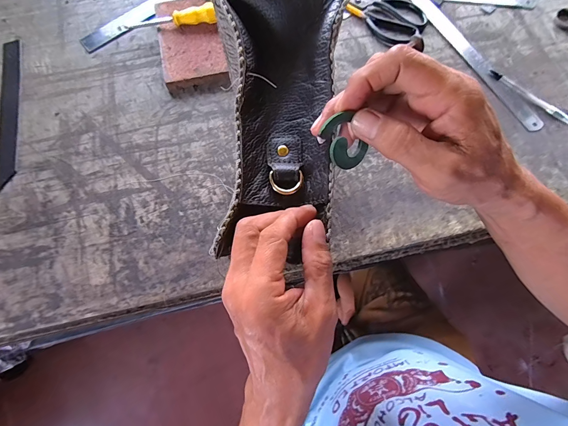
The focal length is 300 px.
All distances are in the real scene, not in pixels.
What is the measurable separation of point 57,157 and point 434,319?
0.721m

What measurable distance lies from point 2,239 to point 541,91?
2.985 ft

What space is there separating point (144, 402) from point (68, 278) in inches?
35.60

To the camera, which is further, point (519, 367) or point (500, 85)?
point (519, 367)

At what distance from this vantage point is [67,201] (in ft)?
1.548

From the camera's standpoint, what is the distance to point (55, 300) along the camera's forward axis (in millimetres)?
431

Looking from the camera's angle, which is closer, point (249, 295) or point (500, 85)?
point (249, 295)

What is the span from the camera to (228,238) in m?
0.210

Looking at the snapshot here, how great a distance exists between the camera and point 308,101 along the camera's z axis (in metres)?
0.237

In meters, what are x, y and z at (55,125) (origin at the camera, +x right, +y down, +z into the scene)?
(-0.393, -0.150, 0.513)

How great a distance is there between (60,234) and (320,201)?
439mm

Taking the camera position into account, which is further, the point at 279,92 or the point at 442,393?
the point at 442,393

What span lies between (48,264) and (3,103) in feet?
1.050

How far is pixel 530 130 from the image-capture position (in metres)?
0.506

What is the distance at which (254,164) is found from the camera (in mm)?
227

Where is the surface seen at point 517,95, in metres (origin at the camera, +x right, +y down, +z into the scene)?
(0.400, -0.201, 0.523)

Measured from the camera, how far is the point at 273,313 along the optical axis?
17.3 centimetres

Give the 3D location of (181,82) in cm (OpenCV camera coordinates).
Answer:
(-18.0, -22.7, 52.4)

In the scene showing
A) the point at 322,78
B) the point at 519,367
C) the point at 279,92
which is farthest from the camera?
the point at 519,367

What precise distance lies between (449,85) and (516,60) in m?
0.556

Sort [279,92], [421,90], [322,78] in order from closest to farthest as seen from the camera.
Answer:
[421,90] → [322,78] → [279,92]

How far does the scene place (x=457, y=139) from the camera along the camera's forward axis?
0.175 m

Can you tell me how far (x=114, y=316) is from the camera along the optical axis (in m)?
0.445
